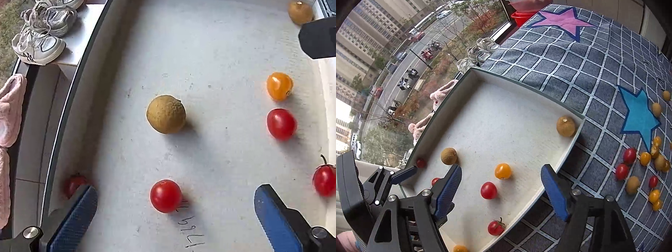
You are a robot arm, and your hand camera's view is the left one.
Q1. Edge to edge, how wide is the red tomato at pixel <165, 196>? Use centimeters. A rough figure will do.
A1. roughly 2 cm

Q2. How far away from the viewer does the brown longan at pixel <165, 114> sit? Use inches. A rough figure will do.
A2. The brown longan at pixel <165, 114> sits about 6 in away.

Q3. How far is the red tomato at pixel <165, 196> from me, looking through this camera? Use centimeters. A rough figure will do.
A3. 13 cm from the camera.

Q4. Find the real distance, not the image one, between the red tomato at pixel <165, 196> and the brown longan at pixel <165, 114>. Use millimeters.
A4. Straight line: 52 mm.

